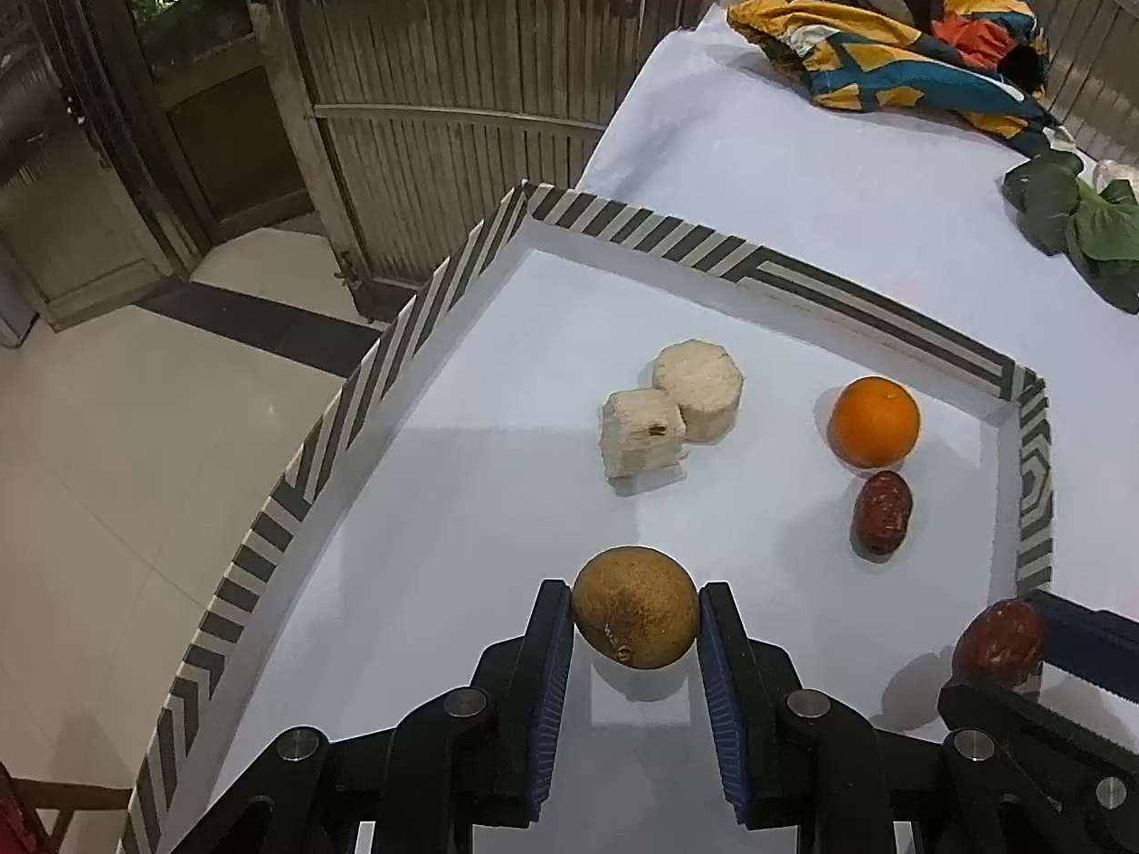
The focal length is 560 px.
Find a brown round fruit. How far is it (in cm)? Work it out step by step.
Location: (636, 605)
Edges: (573, 607), (697, 607)
Span in the image = 697 - 573 = 124 px
Physical span: about 2.6 cm
Distance from the camera = focal length * physical span / span in the image = 560 * 2.6 / 124 = 11.7 cm
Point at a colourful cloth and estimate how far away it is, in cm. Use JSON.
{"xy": [867, 14], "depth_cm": 27.8}
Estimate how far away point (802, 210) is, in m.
0.258
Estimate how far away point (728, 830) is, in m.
0.134
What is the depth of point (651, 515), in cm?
17.7
